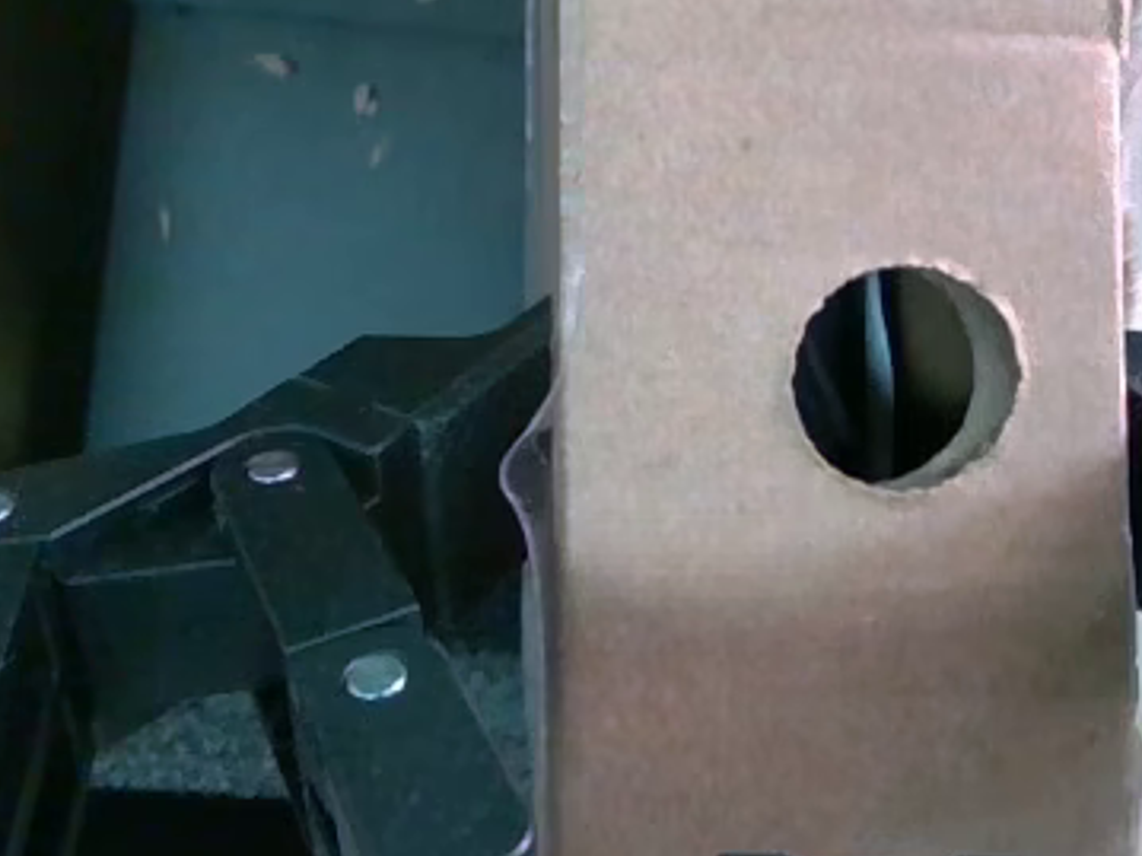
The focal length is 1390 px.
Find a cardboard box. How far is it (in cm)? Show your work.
Location: (838, 650)
Edges: (556, 163), (1116, 167)
Span in pixels = sqrt((1116 - 556)^2 + (167 - 163)^2) = 560 px
Actual span ≈ 4.8 cm
Depth = focal length * actual span / span in pixels = 1390 * 4.8 / 560 = 11.9 cm
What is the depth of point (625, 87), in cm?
11.6
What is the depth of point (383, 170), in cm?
47.8
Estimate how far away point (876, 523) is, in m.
0.116
